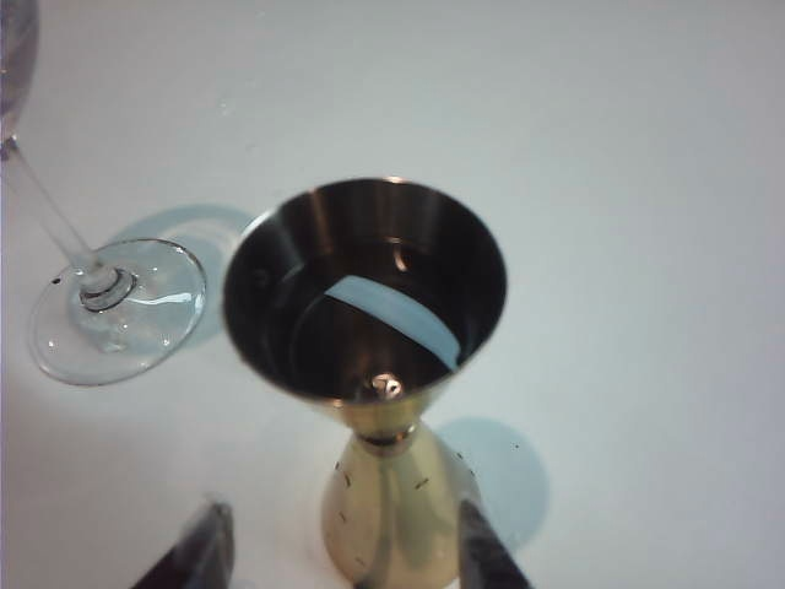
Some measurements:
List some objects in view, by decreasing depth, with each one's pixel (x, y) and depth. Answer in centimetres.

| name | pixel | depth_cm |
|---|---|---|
| clear wine glass | [117, 311] | 23.3 |
| gold metal jigger | [359, 300] | 10.9 |

